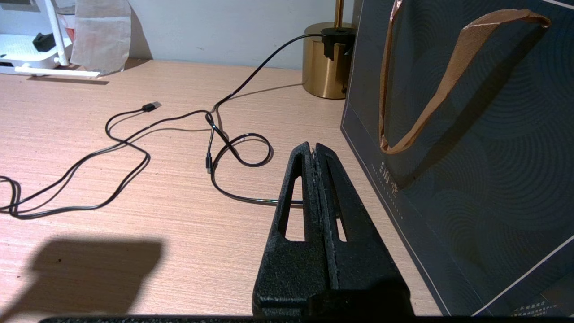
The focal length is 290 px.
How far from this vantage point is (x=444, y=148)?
0.264m

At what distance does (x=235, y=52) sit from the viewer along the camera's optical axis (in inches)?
26.74

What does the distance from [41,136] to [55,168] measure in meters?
0.100

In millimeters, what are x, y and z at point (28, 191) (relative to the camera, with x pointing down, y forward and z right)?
(38, 382, -348)

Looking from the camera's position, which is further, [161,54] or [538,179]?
[161,54]

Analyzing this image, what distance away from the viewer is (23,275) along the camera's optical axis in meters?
0.300

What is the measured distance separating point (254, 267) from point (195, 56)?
0.559m

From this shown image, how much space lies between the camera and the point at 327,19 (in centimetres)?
61.6

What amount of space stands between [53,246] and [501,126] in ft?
1.486

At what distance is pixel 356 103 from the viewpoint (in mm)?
448

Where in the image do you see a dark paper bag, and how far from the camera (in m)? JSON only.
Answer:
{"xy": [471, 112], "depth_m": 0.228}

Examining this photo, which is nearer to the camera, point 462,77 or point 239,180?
point 462,77

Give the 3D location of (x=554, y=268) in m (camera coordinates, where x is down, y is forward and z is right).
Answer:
(0.066, 0.180, 0.168)

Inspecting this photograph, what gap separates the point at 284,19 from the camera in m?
0.624

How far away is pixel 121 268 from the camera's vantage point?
309 mm

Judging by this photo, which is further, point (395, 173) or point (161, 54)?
point (161, 54)

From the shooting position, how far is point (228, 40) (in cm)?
66.2

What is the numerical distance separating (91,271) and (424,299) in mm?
356
